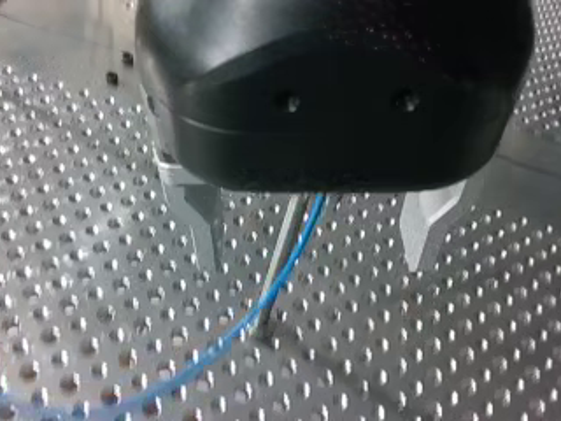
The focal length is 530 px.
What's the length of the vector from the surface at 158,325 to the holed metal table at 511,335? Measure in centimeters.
21.0

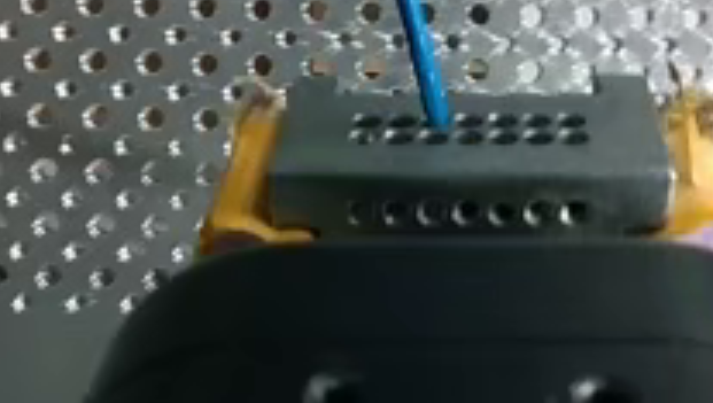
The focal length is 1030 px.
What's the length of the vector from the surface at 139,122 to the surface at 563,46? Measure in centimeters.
16.0

